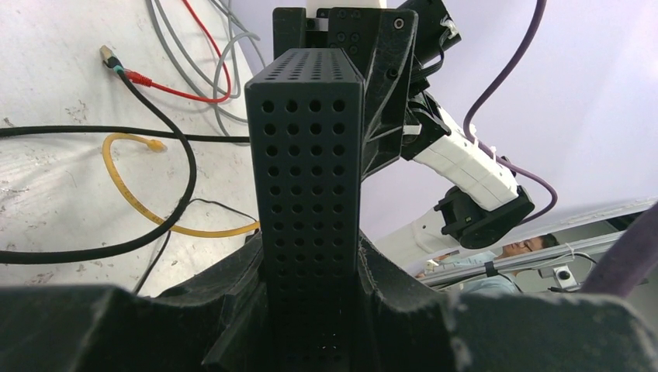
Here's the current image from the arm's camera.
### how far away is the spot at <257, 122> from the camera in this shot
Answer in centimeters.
7.5 centimeters

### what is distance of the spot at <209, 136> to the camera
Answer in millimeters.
554 millimeters

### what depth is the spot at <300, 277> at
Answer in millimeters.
92 millimeters

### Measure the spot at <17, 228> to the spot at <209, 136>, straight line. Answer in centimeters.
31.4 centimeters

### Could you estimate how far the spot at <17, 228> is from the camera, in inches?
10.6 inches

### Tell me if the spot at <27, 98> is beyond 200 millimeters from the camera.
Yep

